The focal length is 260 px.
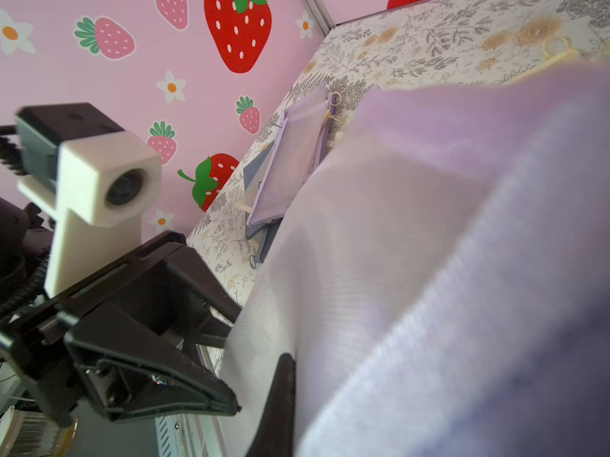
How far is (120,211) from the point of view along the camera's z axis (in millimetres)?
117

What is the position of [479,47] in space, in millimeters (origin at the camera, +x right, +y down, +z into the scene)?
(241, -235, 362)

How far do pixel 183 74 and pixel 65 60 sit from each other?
21.8cm

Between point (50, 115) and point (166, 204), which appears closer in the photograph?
point (50, 115)

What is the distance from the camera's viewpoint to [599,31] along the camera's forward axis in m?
0.278

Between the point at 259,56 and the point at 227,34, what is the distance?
91 millimetres

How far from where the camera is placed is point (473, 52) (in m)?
0.364

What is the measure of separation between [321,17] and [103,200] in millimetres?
813

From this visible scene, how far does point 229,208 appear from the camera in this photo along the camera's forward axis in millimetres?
592

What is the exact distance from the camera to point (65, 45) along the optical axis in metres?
0.472

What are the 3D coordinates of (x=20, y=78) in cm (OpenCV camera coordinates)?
(-53.7, -26.3, 45.5)

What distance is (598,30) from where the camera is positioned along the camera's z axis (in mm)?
278

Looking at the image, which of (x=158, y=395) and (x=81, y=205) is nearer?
(x=81, y=205)

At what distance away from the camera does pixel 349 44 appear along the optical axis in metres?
0.587

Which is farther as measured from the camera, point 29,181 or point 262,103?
point 262,103

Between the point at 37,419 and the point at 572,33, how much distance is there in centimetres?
108.1

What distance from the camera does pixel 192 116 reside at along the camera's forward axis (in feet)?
2.088
